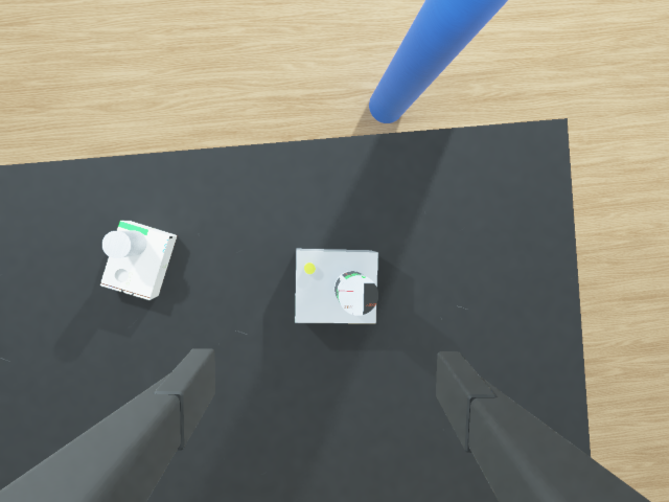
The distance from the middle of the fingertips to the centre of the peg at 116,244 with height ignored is 184 mm.
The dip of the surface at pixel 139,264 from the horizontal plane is 0 deg.
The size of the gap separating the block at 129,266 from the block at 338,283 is 137 mm.
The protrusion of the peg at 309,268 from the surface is 11 mm.
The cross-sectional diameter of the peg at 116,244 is 27 mm.
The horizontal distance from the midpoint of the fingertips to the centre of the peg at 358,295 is 54 mm.
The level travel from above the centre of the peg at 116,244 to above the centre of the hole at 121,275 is 37 mm.
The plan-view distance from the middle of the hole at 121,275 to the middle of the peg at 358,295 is 246 mm.
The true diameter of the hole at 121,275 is 15 mm.
